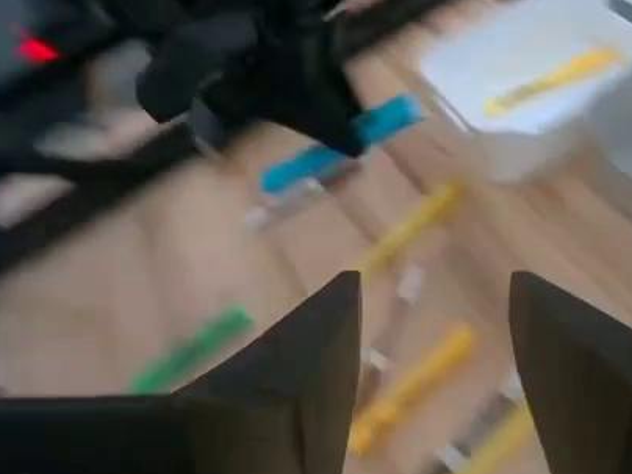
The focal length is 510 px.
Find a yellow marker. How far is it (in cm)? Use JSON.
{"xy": [599, 57], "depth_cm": 50.5}
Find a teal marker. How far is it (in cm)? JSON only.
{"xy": [165, 374], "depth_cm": 44.7}
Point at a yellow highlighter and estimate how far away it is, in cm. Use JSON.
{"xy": [432, 210], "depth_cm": 46.2}
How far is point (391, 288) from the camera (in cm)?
43.3
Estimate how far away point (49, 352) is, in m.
0.509
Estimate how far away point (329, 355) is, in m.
0.070
